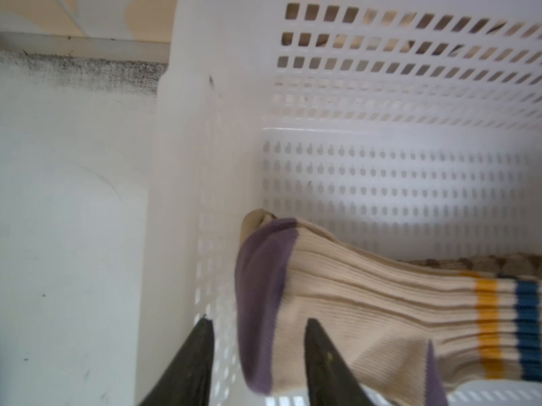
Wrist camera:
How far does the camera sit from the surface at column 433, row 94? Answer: 0.174 meters
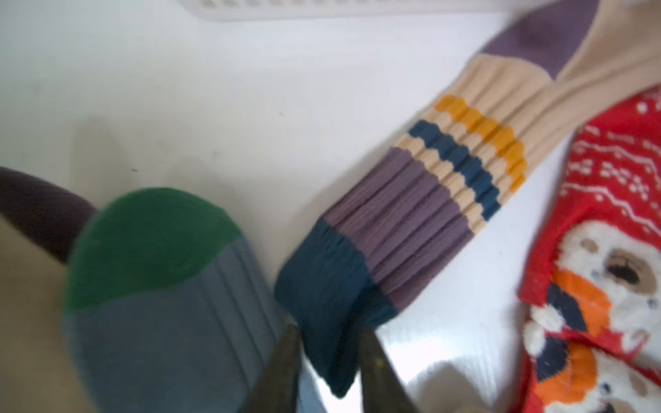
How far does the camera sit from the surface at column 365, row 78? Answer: 0.129 meters
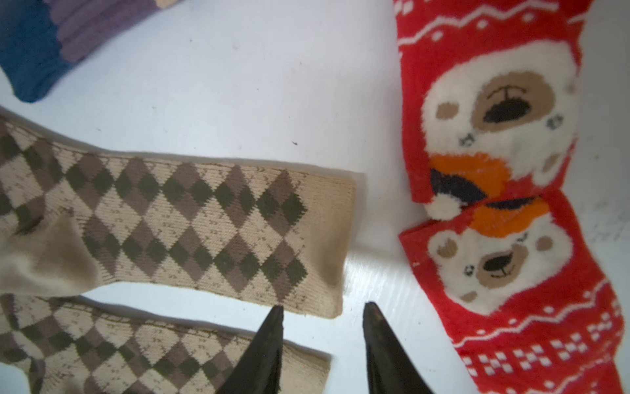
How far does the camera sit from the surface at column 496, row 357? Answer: 0.122 meters
